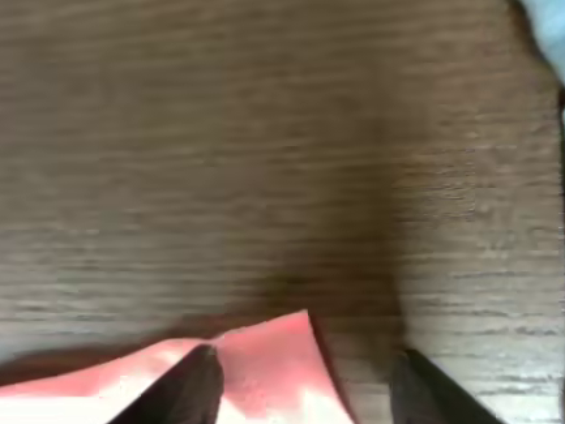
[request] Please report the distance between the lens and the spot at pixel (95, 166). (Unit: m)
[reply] 0.107 m
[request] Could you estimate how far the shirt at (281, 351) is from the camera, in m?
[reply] 0.101 m
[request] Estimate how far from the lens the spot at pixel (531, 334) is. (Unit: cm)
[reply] 9.0 cm
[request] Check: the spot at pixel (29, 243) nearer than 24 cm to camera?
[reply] yes
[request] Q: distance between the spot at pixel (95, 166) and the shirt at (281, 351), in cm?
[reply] 6.4 cm
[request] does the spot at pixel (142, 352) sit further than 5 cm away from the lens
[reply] yes
